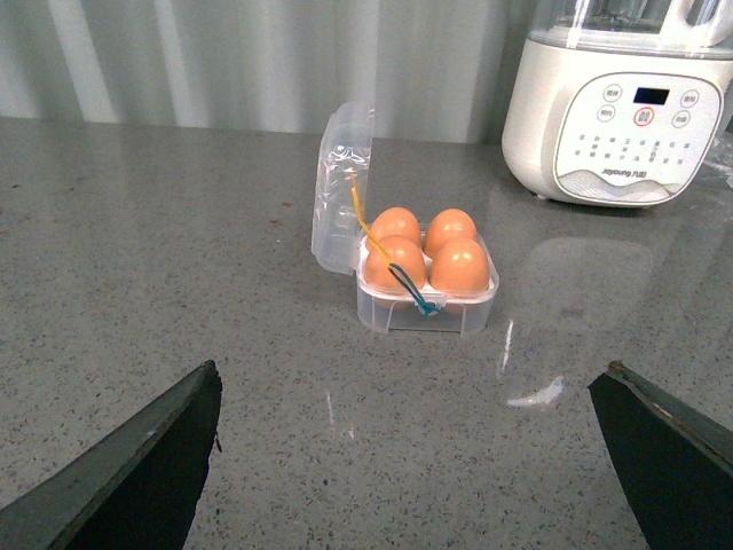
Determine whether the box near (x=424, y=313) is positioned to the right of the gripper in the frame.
Yep.

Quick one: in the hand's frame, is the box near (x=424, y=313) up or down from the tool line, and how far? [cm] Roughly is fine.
You'd move 10 centimetres down.

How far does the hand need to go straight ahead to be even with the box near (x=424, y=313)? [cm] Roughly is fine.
18 centimetres in the pointing direction.

